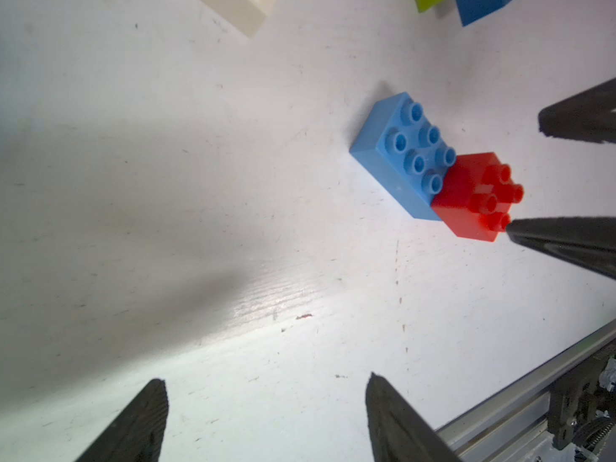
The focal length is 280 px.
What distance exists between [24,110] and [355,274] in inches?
6.25

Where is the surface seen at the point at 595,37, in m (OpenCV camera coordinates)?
(0.229, -0.147, 0.265)

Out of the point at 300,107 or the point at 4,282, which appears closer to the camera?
the point at 4,282

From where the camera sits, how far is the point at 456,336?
224 mm

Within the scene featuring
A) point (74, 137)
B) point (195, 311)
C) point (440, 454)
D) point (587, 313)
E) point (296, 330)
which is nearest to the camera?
point (440, 454)

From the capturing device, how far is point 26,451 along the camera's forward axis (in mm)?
94

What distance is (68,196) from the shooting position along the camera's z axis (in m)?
0.091

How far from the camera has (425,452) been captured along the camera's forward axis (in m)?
0.067

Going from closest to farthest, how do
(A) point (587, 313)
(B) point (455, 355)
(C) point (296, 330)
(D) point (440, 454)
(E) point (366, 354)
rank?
(D) point (440, 454)
(C) point (296, 330)
(E) point (366, 354)
(B) point (455, 355)
(A) point (587, 313)

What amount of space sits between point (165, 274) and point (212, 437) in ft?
0.269

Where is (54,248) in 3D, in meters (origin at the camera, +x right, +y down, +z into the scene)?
(-0.092, 0.006, 0.091)

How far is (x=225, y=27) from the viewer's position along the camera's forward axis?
0.366 feet

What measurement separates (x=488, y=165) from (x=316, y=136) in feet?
0.268

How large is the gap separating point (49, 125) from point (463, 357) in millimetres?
281

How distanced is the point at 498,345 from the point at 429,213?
0.160 m

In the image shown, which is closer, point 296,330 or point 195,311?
point 195,311

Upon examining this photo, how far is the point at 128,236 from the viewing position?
10.3 cm

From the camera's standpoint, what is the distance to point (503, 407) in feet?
0.885

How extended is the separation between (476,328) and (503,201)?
12.6cm

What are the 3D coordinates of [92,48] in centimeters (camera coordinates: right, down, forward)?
(-7.5, -6.0, 9.0)

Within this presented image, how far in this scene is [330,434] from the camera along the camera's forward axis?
0.570ft

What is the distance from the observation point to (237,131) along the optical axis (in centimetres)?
12.0

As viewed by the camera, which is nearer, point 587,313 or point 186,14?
point 186,14
